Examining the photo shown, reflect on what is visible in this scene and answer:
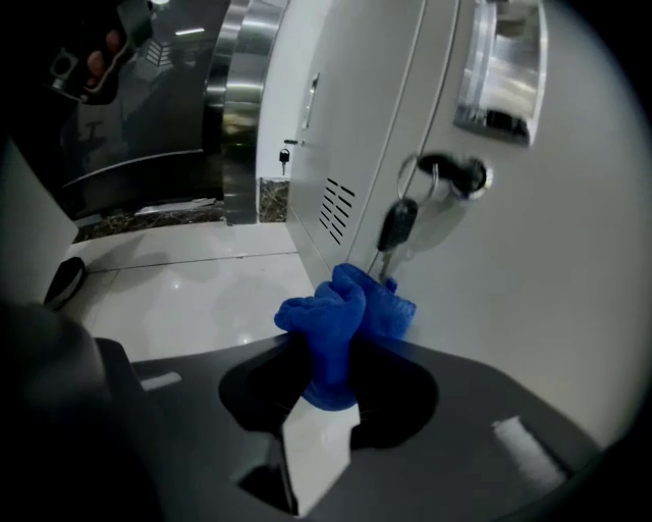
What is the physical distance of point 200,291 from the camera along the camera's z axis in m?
0.199

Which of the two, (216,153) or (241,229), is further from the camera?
(216,153)

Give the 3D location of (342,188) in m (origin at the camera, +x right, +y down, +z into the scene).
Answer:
(0.018, -0.075, 0.157)

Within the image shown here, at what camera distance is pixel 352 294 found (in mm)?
106

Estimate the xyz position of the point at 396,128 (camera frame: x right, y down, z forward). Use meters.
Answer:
(0.050, -0.092, 0.085)

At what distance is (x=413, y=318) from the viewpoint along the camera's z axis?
0.307 feet

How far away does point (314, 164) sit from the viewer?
21.8 centimetres

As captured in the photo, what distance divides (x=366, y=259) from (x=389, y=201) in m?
0.055

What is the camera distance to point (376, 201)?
11.7 centimetres

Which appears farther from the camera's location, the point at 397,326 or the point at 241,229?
the point at 241,229

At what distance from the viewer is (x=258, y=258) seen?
287 mm

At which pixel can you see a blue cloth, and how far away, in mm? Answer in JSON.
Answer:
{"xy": [341, 327], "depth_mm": 89}

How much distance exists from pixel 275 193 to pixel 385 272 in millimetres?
350

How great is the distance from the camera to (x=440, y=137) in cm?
6.2

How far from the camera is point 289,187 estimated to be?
0.358m

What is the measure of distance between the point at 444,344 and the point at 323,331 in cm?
7.7

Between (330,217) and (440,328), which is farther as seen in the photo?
(330,217)

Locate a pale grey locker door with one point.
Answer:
(531, 275)

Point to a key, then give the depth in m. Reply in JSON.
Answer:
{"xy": [395, 224], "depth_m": 0.062}

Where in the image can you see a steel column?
(238, 101)

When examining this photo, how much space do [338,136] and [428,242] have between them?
154 millimetres

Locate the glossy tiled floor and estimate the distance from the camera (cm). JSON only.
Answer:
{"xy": [194, 297], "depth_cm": 18.7}
